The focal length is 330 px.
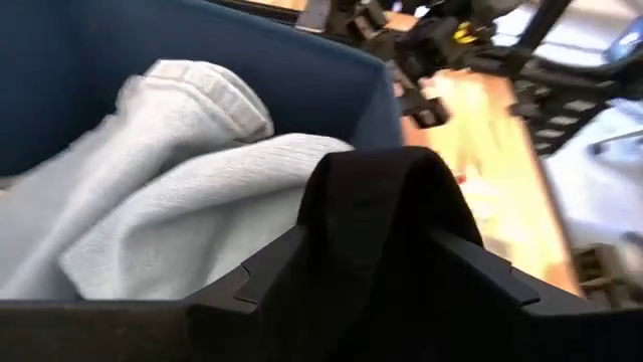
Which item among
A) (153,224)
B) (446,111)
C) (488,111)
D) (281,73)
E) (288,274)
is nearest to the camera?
(288,274)

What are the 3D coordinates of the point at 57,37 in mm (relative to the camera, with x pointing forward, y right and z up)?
(244, -202, 111)

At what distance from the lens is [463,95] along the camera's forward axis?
75.0 centimetres

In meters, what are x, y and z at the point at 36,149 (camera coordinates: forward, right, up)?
(0.271, -0.242, 0.030)

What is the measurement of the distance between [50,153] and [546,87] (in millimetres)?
1011

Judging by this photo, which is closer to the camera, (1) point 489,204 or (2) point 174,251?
(2) point 174,251

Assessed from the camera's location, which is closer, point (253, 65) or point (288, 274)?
point (288, 274)

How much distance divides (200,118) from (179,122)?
1.1cm

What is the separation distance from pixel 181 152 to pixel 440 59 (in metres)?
0.355

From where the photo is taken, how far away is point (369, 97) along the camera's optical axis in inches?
8.93

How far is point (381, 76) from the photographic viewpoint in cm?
21.5

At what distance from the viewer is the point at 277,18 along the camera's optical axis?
720 millimetres

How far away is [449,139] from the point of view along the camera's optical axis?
2.079 ft

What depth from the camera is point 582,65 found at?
84.4 cm

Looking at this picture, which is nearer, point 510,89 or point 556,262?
point 556,262

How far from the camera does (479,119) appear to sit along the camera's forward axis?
69.7 centimetres

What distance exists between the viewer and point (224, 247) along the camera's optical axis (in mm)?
154

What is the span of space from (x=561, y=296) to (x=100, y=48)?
12.74 inches

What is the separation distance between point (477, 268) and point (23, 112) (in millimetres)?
328

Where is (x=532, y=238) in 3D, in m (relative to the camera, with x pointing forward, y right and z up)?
(0.512, 0.331, -0.086)

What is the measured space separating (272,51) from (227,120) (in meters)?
0.068

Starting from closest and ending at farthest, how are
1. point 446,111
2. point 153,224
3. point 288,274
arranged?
point 288,274, point 153,224, point 446,111

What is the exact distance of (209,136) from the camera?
0.178m
